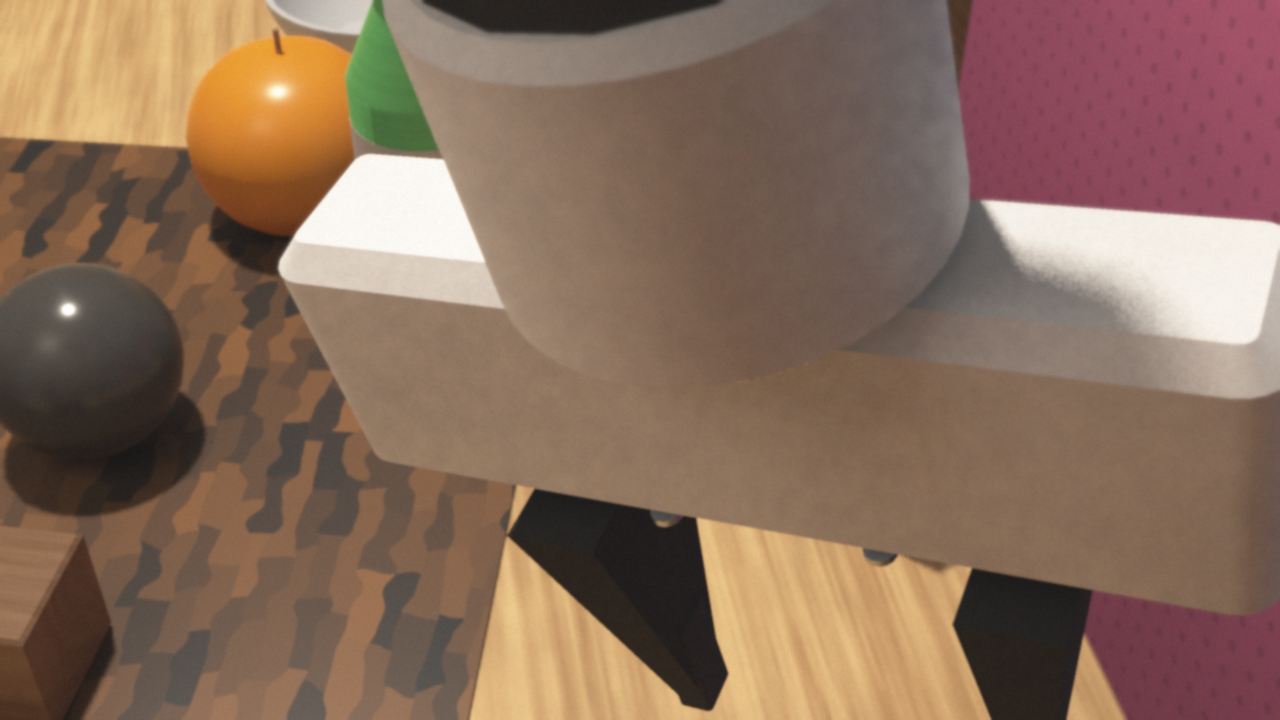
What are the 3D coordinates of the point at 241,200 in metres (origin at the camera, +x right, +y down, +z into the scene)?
(-0.154, -0.062, 0.608)

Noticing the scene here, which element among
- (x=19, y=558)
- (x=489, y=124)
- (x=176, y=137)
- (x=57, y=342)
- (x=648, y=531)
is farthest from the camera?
(x=176, y=137)

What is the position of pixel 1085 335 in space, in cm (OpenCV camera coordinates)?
(5.1, -0.3, 17.8)

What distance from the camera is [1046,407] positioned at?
184 mm

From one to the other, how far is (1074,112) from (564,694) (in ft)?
1.627

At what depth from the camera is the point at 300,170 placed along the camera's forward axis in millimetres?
600

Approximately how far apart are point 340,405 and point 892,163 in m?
0.422

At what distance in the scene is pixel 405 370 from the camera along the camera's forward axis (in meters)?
0.233

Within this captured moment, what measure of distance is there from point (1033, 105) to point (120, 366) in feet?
1.840

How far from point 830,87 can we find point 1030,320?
41 mm

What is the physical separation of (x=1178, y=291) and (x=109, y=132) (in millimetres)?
616

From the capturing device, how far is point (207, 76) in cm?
61.5

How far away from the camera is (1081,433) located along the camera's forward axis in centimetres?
18.5

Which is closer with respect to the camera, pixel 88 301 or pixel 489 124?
pixel 489 124

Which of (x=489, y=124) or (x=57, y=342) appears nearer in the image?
(x=489, y=124)

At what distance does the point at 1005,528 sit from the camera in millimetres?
203

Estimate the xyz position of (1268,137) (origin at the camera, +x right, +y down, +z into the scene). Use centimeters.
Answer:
(25.9, -9.2, 64.8)

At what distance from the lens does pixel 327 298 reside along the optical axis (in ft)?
0.749

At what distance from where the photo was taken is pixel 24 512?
0.527 metres

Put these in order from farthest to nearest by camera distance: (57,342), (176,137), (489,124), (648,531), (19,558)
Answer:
(176,137), (57,342), (19,558), (648,531), (489,124)

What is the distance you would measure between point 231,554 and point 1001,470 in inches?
14.50

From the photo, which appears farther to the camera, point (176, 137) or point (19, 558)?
point (176, 137)

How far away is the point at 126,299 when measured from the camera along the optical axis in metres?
0.518
